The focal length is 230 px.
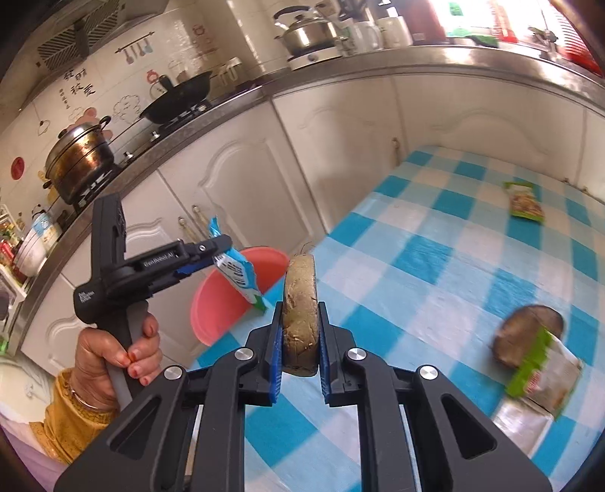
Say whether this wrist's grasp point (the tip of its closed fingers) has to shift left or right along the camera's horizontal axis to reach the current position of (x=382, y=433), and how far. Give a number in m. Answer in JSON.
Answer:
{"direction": "right", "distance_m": 0.018}

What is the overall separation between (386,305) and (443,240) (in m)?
0.108

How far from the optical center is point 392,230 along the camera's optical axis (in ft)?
0.908

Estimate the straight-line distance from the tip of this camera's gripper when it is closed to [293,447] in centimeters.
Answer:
12.4

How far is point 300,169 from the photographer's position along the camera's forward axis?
2.686 feet

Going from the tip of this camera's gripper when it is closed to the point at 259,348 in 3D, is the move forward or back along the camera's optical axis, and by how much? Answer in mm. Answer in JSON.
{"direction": "back", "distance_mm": 45}

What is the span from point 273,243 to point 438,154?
633 mm

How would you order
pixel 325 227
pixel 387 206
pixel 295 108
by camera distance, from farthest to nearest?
pixel 325 227
pixel 295 108
pixel 387 206

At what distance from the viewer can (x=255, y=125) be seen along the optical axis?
639 millimetres

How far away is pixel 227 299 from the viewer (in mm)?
500

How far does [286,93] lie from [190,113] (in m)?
0.361

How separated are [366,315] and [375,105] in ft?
1.495

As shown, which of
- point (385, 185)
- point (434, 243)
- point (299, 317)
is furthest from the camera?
point (385, 185)

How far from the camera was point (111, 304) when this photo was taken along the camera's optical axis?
0.147 metres

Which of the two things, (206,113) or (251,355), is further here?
(206,113)

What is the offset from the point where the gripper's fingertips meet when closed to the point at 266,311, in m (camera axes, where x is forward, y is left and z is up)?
(0.123, 0.043, -0.031)

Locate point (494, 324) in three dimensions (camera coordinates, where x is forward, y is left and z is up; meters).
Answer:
(0.150, -0.172, -0.066)

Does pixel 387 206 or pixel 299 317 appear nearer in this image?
pixel 299 317

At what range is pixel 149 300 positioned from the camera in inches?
23.18

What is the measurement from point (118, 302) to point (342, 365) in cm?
19.6

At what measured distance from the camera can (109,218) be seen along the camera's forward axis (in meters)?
0.160

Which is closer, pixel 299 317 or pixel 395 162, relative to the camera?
pixel 299 317

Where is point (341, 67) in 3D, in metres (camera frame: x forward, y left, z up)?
(0.383, -0.081, 0.394)

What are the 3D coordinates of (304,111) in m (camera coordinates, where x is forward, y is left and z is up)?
(0.587, -0.001, 0.401)

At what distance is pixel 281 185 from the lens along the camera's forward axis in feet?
2.585

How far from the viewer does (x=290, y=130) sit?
0.689m

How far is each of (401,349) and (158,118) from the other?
3.038 feet
